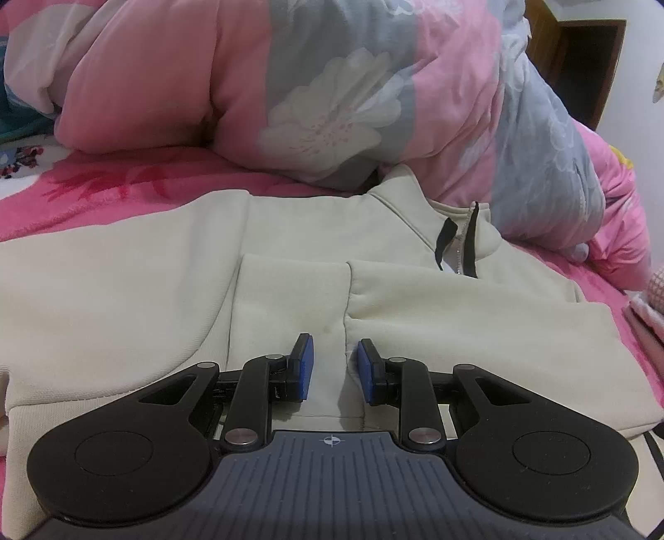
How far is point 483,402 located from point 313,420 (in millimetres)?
77

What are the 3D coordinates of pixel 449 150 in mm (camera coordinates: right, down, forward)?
(128, -135, 306)

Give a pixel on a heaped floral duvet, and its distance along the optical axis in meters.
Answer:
(332,92), 0.208 meters

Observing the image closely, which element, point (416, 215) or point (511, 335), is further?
point (416, 215)

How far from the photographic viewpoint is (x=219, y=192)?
0.211m

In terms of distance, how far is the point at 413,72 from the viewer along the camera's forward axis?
22.0 cm

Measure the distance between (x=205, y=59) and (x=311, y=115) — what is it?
96mm

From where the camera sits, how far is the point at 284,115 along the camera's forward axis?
221mm

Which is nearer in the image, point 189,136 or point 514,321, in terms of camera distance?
point 514,321

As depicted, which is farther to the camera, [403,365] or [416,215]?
[416,215]

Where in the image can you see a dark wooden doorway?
(589, 62)

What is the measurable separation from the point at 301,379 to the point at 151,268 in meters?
0.105

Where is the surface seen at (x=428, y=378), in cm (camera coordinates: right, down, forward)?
(3.0, 3.2, 8.9)

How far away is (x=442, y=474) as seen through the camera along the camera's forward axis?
0.158 ft

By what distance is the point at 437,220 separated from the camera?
278 millimetres

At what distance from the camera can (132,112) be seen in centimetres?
19.6

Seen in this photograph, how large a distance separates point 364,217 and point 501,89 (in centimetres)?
24.8

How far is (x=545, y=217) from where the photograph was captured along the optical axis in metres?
0.347

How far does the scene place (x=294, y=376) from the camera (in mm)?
101
